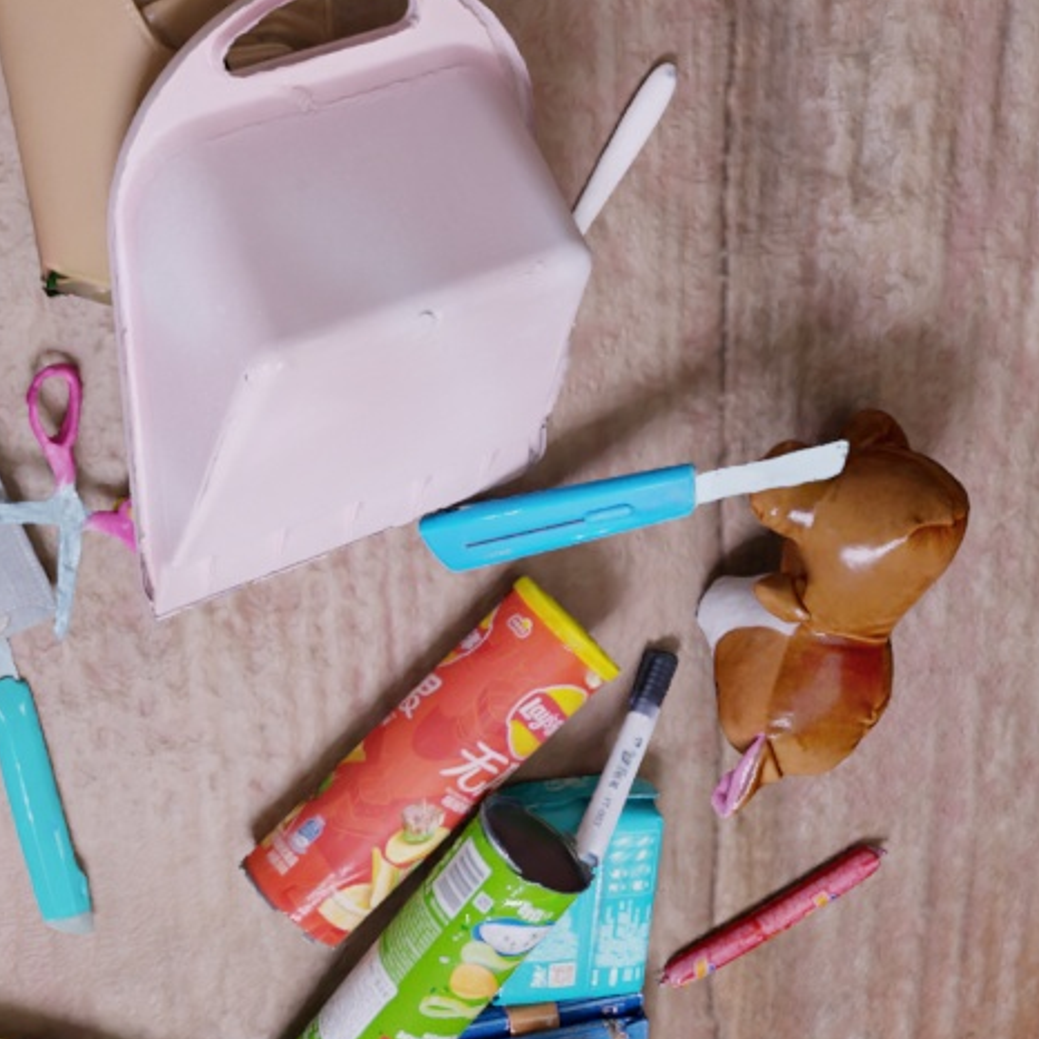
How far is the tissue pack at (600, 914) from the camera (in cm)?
113.5
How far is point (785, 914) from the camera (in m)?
1.19
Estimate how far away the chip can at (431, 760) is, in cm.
107.0
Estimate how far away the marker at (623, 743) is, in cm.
109.1
